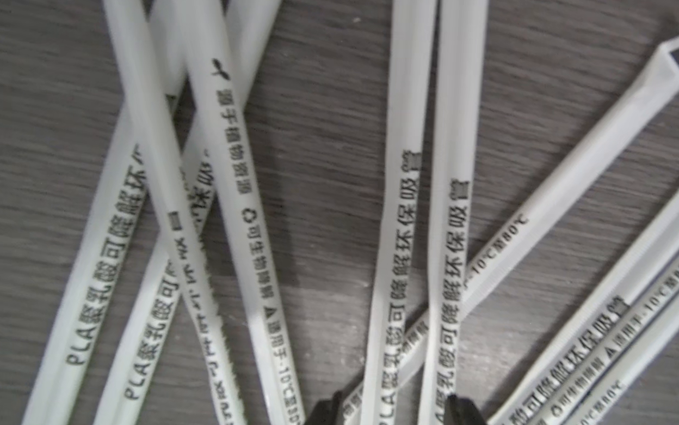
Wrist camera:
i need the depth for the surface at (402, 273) The distance from the camera to the surface at (402, 273) is 0.118 m.
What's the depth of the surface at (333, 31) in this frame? The range from the camera to the surface at (333, 31) is 0.108 m.
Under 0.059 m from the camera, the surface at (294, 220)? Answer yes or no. No.
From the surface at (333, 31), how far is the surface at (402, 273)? Taking depth into account, the surface at (333, 31) and the surface at (402, 273) are 0.072 m apart.
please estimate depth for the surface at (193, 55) The distance from the camera to the surface at (193, 55) is 0.102 m.
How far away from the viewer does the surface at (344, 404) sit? From where the picture was taken, the surface at (344, 404) is about 0.135 m away.
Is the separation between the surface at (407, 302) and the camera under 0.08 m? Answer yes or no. No.
